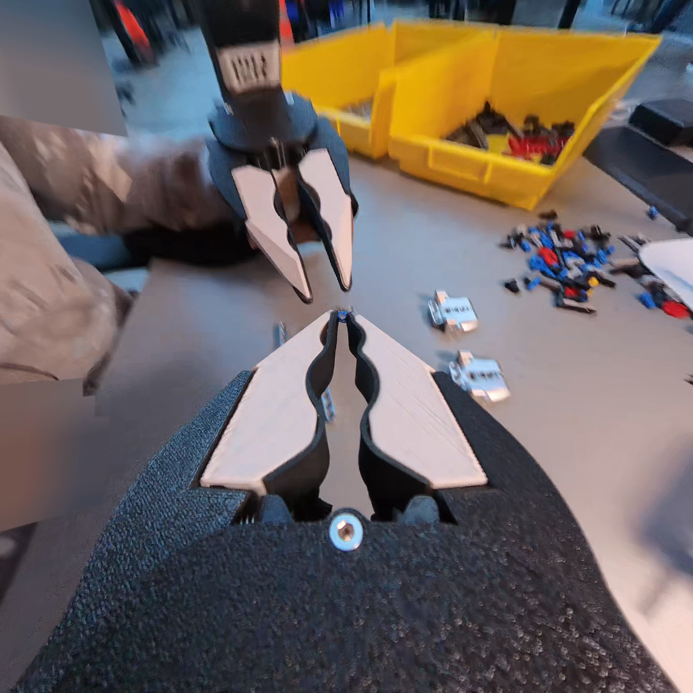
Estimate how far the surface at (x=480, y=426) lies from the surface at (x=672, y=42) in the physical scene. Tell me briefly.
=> The 3D distance between the surface at (x=672, y=42) and the surface at (x=480, y=426) comes to 539.0 cm.
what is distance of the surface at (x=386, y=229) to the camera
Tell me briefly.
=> Along the camera's viewing axis, the surface at (x=386, y=229) is 34.1 cm out.
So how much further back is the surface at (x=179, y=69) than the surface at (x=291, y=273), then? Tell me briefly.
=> With the surface at (x=291, y=273) set to zero depth, the surface at (x=179, y=69) sits at 333.3 cm.
